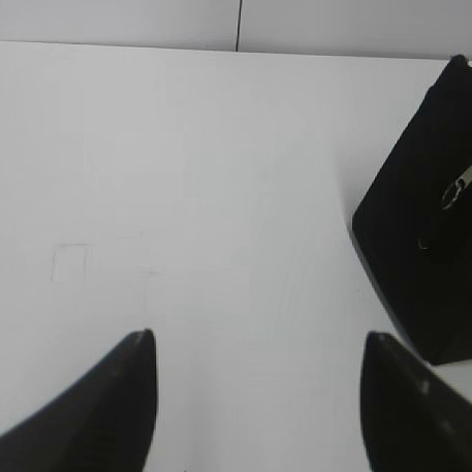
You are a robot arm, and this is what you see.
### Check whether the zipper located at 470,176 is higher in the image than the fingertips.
Yes.

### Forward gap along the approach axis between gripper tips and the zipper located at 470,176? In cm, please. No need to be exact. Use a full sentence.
Counting only the direction the gripper points, the zipper located at 470,176 is ahead of the jaw tips by 23 cm.

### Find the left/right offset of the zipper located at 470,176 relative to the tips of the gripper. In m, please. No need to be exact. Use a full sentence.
For the fingers to line up with the zipper located at 470,176, the hand should shift 0.14 m to the right.

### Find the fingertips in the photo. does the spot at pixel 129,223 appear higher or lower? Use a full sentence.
In the photo, the spot at pixel 129,223 appears higher than the fingertips.

